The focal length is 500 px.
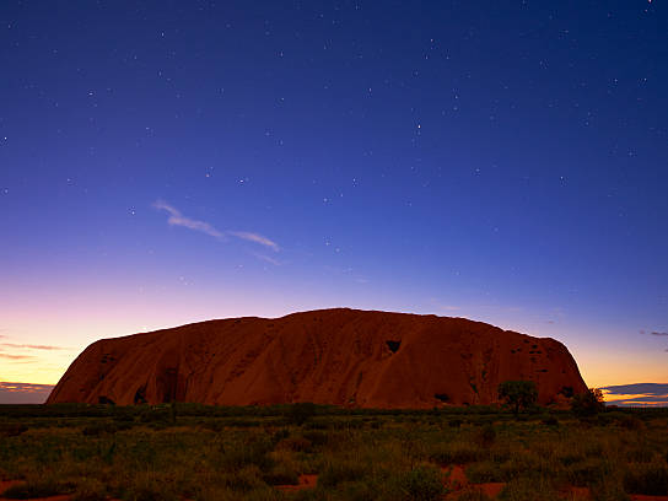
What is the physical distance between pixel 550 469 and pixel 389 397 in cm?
6717

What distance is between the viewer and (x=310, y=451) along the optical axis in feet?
56.4

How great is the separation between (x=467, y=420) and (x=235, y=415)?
1061 inches

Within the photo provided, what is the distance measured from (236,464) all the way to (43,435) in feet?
75.3

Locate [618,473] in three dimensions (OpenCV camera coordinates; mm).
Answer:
(5984, 4719, 10504)

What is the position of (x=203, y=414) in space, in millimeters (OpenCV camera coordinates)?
(-15344, 19395, 58707)

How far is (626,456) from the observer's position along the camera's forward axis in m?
13.5

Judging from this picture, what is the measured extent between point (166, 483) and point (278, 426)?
23.8 m

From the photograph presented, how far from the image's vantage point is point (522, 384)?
6277 centimetres

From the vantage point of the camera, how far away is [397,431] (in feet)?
90.4

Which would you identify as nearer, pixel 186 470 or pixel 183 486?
pixel 183 486

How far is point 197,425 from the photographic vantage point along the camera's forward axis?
37.4 meters

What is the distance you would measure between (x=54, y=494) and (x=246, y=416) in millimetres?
44436

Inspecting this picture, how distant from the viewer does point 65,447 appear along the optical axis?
21.4 m

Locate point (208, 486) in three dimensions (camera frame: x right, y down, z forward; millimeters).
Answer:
(-2629, 4966, 10447)

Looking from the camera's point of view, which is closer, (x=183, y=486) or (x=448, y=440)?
(x=183, y=486)

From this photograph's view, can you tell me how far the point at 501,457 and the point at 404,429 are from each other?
649 inches

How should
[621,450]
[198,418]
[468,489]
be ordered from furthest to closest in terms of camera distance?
[198,418], [621,450], [468,489]

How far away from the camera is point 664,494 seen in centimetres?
952

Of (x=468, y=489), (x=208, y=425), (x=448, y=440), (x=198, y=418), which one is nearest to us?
(x=468, y=489)

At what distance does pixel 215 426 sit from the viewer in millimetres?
33801

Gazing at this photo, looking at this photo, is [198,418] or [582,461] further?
[198,418]

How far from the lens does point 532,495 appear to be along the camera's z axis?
8153 mm
